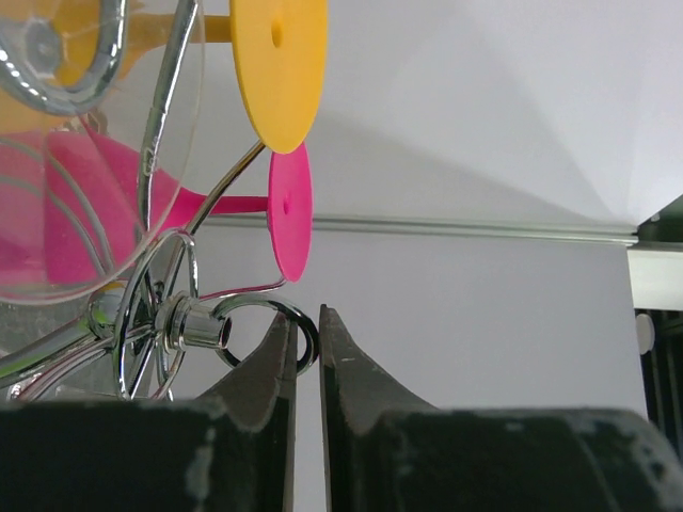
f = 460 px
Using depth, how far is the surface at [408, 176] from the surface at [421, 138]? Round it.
roughly 5 inches
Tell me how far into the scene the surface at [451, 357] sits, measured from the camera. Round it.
Depth: 36 inches.
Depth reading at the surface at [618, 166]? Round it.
The surface at [618, 166] sits about 30 inches away.
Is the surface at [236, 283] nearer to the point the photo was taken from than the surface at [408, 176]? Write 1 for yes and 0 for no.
0
